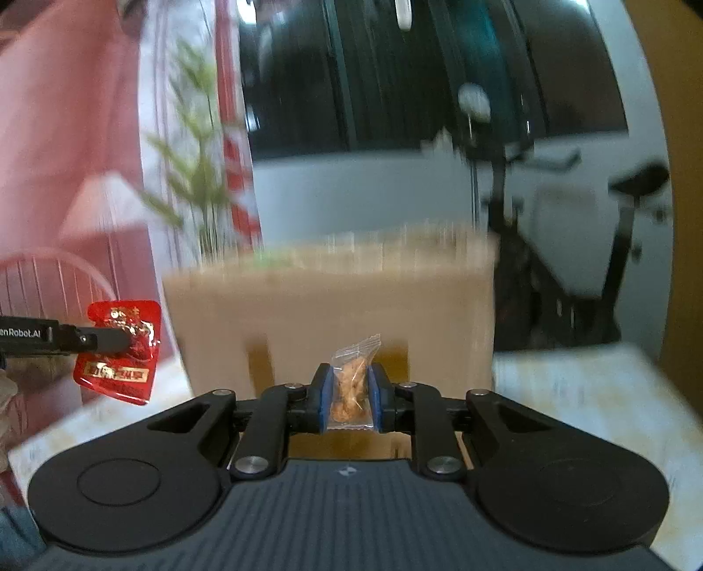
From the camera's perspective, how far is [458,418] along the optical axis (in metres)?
0.084

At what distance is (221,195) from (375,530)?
35.66 inches

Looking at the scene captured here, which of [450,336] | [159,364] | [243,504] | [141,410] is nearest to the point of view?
[243,504]

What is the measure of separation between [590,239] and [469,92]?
1021mm

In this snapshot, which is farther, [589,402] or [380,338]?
[589,402]

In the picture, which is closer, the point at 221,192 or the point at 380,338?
the point at 380,338

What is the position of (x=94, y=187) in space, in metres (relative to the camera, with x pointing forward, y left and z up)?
(0.498, 0.513, 0.208)

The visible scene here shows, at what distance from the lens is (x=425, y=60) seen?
5.114ft

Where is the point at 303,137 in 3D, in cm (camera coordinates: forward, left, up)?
(141.2, 20.1, 71.3)

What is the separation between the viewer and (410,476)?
53 mm

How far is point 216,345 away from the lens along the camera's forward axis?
0.911 feet

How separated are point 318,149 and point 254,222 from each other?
684 millimetres

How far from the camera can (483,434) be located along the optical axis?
0.228 feet

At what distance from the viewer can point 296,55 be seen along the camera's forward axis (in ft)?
4.326

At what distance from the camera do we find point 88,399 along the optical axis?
479 mm

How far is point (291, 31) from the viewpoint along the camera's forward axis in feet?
4.183

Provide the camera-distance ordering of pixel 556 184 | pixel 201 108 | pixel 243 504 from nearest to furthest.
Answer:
pixel 243 504 → pixel 201 108 → pixel 556 184

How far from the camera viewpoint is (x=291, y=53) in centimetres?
130.9

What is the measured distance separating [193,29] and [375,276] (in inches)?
38.94

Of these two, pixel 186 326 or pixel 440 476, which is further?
pixel 186 326

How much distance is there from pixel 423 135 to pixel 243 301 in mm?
1677

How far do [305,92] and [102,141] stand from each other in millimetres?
1137

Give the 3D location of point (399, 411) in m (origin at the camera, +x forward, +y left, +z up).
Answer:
(0.088, -0.015, -0.035)
